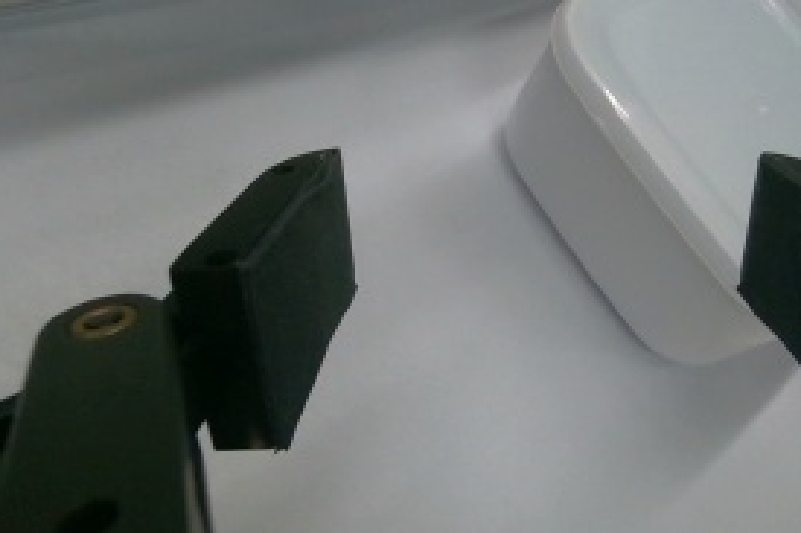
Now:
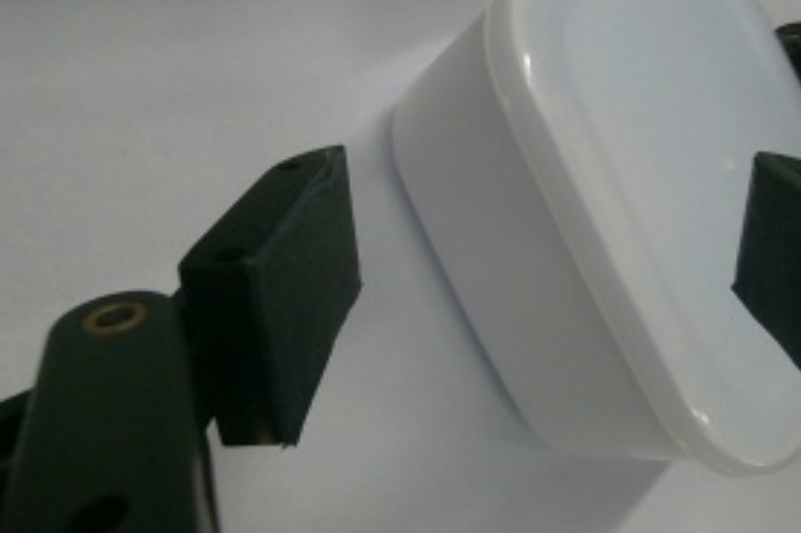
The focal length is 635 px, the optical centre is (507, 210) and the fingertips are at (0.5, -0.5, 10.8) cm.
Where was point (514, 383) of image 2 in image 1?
[629, 315]
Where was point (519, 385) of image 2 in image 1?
[634, 316]
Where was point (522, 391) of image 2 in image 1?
[637, 319]
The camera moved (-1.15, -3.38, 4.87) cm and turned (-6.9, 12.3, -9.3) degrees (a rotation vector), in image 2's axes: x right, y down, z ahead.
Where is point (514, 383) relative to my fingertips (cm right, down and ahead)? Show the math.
Same point in image 1: (629, 315)
Lens distortion: small
Corrected for the turn = (629, 315) rotated by (6.9, -12.3, 9.3) degrees = (479, 243)
Parallax in y = 243 - 383 = -140 px
Pixels from centre = 243 - 210 = 33 px
Depth = (focal length * move down - pixels from centre * move ahead) / parallax = (635 * (-3.38) - 33 * 4.87) / (-140) = (-2146.3 - 160.71) / (-140) = -2307.01 / (-140) = 16.5 cm
Right of the camera = (x - centre x) * depth / focal length = (514 - 507) * 16.5 / 635 = 0.2 cm
Down from the camera = (y - centre y) * depth / focal length = (383 - 210) * 16.5 / 635 = 4.5 cm
From the fingertips = (right, down, depth) - fingertips = (0.2, 4.5, 16.5) - (0.5, -0.5, 10.8) = (-0.3, 5.0, 5.7) cm
Would the fingertips close on that exact spot? no
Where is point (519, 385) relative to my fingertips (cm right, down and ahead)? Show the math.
Same point in image 1: (634, 316)
Lens distortion: small
Corrected for the turn = (634, 316) rotated by (6.9, -12.3, 9.3) degrees = (484, 245)
Parallax in y = 245 - 385 = -140 px
Pixels from centre = 245 - 210 = 35 px
Depth = (focal length * move down - pixels from centre * move ahead) / parallax = (635 * (-3.38) - 35 * 4.87) / (-140) = (-2146.3 - 170.45) / (-140) = -2316.75 / (-140) = 16.5 cm
Right of the camera = (x - centre x) * depth / focal length = (519 - 507) * 16.5 / 635 = 0.3 cm
Down from the camera = (y - centre y) * depth / focal length = (385 - 210) * 16.5 / 635 = 4.5 cm
From the fingertips = (right, down, depth) - fingertips = (0.3, 4.5, 16.5) - (0.5, -0.5, 10.8) = (-0.2, 5.0, 5.7) cm
Would the fingertips close on that exact spot? no
